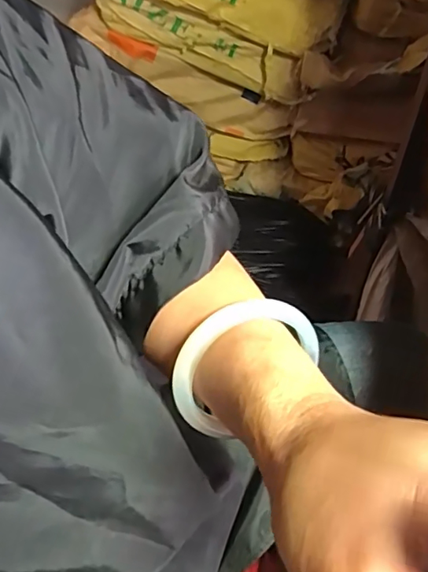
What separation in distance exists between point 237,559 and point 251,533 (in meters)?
0.020

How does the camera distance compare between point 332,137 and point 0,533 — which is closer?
point 0,533

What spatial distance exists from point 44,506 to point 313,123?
1101 mm

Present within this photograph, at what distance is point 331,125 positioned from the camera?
1.157 metres

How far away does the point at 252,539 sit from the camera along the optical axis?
389 millimetres

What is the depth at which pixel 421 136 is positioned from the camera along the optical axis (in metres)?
0.596

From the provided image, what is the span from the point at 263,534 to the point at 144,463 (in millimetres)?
211

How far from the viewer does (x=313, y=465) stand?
0.142 m

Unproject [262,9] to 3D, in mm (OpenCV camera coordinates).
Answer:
(99, -518, 943)

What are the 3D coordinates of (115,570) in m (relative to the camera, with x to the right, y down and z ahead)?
(-0.039, 0.121, 0.231)

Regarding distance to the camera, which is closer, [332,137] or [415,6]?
[415,6]

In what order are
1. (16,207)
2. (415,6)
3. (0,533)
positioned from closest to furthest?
(16,207) < (0,533) < (415,6)

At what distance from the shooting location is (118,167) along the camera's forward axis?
0.252 meters

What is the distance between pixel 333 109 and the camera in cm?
110.6

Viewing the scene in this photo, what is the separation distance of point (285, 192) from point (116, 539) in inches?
46.17

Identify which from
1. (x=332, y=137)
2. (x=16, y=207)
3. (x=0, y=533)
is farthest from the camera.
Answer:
(x=332, y=137)

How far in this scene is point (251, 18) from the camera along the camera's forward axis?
0.953 meters

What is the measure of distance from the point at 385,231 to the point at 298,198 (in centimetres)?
55.3

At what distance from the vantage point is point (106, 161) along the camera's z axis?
0.813 ft

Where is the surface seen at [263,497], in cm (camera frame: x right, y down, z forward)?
(4.2, 16.2, 39.9)

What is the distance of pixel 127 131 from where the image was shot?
25.8 centimetres

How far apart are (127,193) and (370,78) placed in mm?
880
